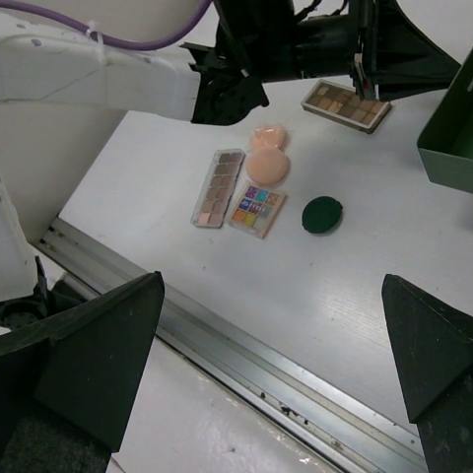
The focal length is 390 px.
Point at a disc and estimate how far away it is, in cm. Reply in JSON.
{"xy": [322, 214], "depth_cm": 48.5}
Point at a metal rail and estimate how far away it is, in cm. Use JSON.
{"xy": [287, 383], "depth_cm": 42.3}
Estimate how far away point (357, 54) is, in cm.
35.3
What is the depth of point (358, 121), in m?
0.521
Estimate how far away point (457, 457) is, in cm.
8.4
